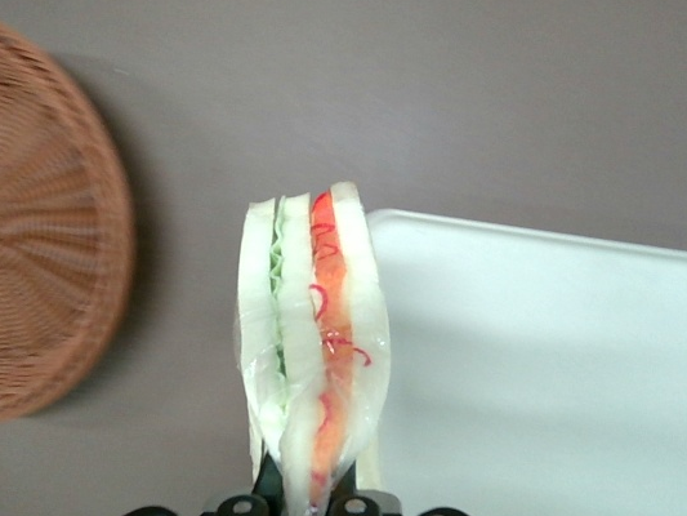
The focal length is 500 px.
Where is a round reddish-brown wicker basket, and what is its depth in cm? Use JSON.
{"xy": [34, 219], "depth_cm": 38.2}
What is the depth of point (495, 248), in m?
0.376
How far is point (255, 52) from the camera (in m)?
0.367
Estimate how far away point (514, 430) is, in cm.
39.7
